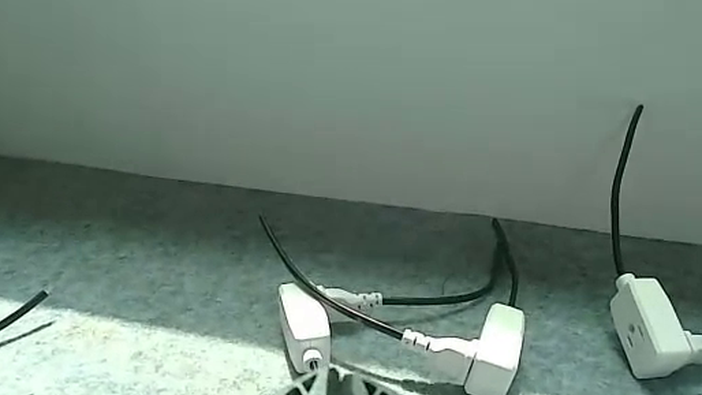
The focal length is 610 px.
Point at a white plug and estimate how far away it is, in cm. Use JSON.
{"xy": [302, 313], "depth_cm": 31.5}
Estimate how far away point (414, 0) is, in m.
0.39
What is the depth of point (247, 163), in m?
0.49
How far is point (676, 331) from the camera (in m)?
0.31
